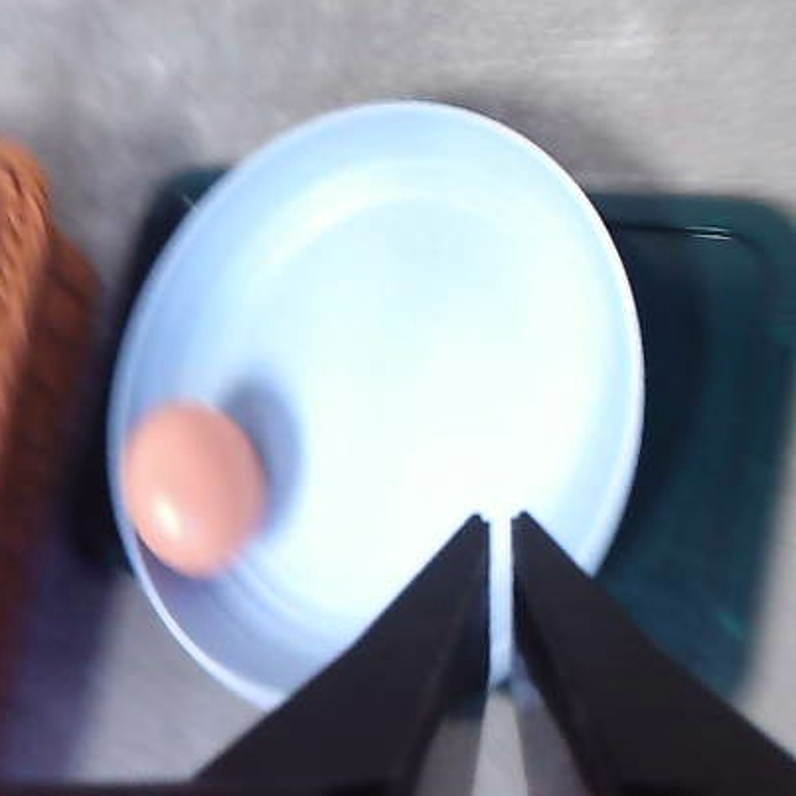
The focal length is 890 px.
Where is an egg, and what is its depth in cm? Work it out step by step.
Pixel: (192, 475)
Edges: (130, 433), (250, 536)
Span in the image = √((250 − 130)² + (536 − 433)²) = 158 px
Physical span ≈ 5.3 cm
Distance from the camera = focal length × physical span / span in the image = 890 × 5.3 / 158 = 29.9 cm
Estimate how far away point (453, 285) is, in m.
0.31
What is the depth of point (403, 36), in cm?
34.9
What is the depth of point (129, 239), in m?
0.38
